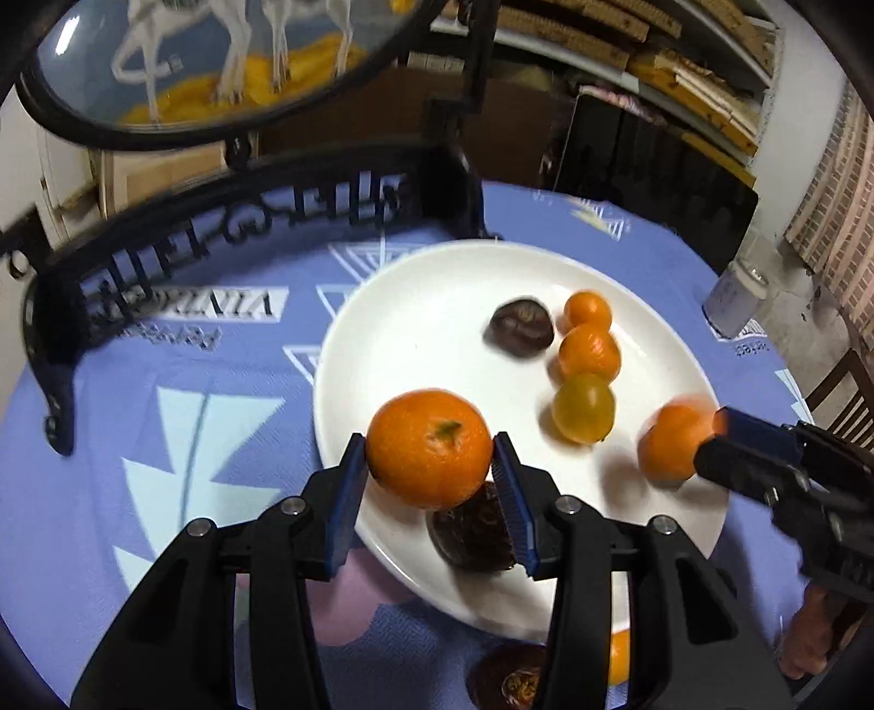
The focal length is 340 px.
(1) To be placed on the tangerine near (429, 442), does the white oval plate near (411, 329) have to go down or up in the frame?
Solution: Down.
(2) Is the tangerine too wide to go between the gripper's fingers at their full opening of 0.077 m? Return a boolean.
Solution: False
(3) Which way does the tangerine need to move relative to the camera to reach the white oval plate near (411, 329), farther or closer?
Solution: Farther.
